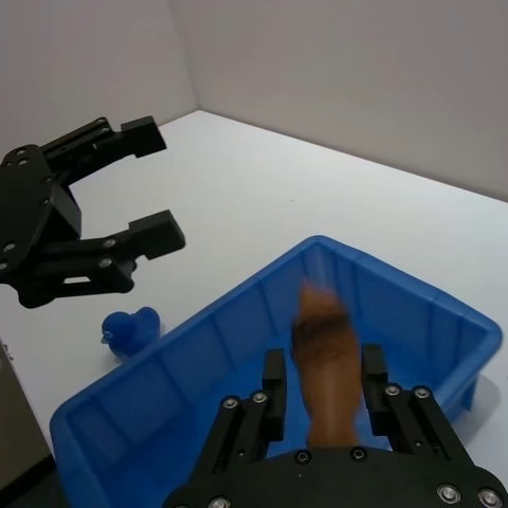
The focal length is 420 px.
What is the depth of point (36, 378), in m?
0.383
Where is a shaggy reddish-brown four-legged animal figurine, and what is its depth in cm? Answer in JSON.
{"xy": [324, 350], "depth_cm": 16.8}
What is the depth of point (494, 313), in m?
0.363
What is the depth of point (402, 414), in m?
0.139
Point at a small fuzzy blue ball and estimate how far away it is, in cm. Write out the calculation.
Position in the image: (131, 331)
Opposite edges: (107, 344), (155, 312)
Span in pixels = sqrt((155 - 107)^2 + (344 - 312)^2) = 58 px
Real span: about 4.9 cm
Depth = focal length * real span / span in pixels = 420 * 4.9 / 58 = 35.5 cm
